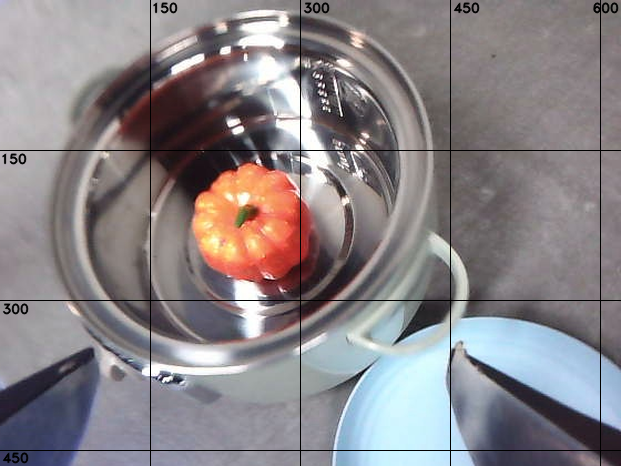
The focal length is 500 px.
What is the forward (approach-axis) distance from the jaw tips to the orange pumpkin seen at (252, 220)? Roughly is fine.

Approx. 7 in.

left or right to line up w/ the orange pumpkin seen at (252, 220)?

The answer is left.

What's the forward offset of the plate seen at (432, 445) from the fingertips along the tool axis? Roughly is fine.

It's 6 in.

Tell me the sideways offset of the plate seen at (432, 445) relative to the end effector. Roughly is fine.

Around 4 in to the right.

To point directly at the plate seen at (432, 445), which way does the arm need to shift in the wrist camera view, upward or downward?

Nudge it down.

